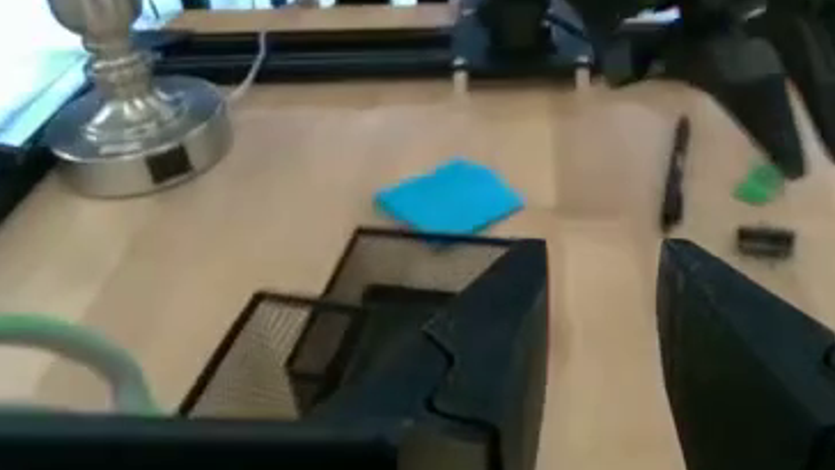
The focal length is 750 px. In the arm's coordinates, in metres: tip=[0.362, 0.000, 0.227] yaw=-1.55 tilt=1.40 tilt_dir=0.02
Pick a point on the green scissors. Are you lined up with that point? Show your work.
Green scissors: at (21, 331)
Spot straight below the gripper: below the image
Error right in the image ~ -0.148 m
Error up in the image ~ 0.065 m
Image right, in the arm's axes = (cos(yaw), sin(yaw)) = (cos(-1.55), sin(-1.55)) = (0.021, -1.000)
Image up, in the arm's axes = (-sin(yaw), cos(yaw)) = (1.000, 0.021)
Move = error right * image right + error up * image up = -0.148 * (0.021, -1.000) + 0.065 * (1.000, 0.021) = (0.062, 0.149) m
New position = tip + move = (0.362, 0.000) + (0.062, 0.149) = (0.424, 0.149) m
Distance to move = sqrt(0.062**2 + 0.149**2) = 0.161 m
Lined up (within 0.02 m)? 0.161 >= 0.02, so no
